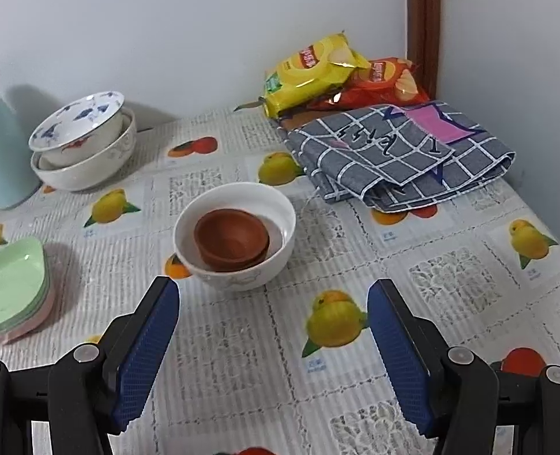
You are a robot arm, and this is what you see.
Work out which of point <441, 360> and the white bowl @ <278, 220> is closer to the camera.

Point <441, 360>.

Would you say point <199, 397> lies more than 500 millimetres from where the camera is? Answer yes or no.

No.

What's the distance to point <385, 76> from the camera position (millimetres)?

524 millimetres.

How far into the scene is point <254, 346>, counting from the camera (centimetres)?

31.2 centimetres.

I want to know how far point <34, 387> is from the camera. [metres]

0.065 metres.

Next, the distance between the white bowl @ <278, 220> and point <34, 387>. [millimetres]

309 millimetres.

